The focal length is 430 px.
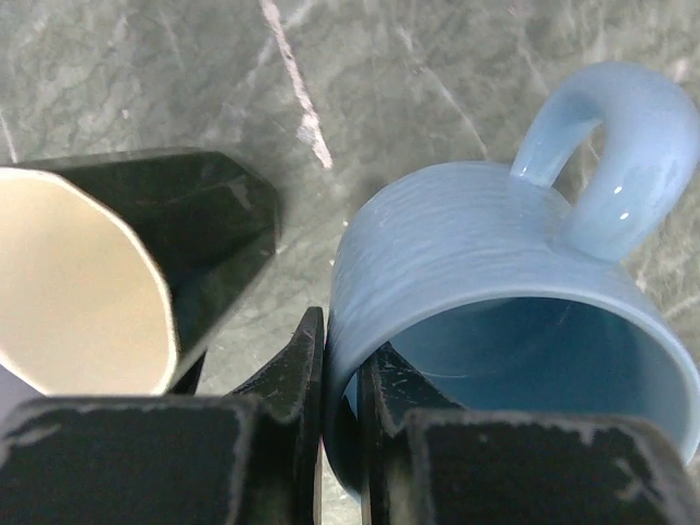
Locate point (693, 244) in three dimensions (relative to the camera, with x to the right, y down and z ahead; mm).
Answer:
(149, -9, 183)

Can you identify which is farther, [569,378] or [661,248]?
[661,248]

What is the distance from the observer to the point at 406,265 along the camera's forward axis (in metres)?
0.11

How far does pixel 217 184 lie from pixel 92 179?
5.2 centimetres

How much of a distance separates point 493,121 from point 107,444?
188 millimetres

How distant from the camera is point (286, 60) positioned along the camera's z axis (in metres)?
0.20

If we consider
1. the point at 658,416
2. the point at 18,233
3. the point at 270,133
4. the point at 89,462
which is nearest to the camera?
the point at 89,462

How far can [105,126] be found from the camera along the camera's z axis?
0.23 meters

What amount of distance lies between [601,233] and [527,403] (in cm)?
8.2

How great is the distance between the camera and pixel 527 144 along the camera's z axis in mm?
128

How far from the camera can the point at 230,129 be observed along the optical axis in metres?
0.21

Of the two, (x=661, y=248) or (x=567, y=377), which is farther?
(x=661, y=248)

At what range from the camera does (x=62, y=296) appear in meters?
0.15

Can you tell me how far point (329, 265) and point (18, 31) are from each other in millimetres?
206

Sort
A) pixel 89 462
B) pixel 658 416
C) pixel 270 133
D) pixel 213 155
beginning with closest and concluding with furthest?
pixel 89 462
pixel 658 416
pixel 213 155
pixel 270 133

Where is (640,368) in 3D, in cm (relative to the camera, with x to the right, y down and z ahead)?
(7.9, 2.8, 11.4)

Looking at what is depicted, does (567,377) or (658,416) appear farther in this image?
(567,377)

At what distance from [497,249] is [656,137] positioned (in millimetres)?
37

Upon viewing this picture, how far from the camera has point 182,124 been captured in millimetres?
221

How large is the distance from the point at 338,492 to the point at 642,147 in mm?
281

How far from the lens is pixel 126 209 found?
11.8 centimetres

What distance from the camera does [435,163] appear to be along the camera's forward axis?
197mm

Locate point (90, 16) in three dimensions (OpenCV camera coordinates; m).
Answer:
(-0.130, -0.124, 0.212)
